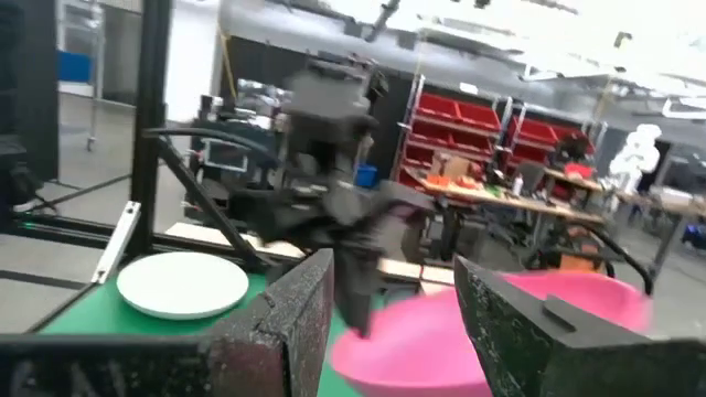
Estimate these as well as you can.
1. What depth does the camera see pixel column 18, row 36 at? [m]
about 2.373 m
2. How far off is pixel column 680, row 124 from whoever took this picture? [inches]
about 180.1 in
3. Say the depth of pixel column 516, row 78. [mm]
about 4756 mm
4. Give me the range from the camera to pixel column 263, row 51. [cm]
about 421.9 cm
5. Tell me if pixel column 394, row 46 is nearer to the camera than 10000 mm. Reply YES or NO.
YES
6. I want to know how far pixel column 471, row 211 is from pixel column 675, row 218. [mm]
about 1835 mm
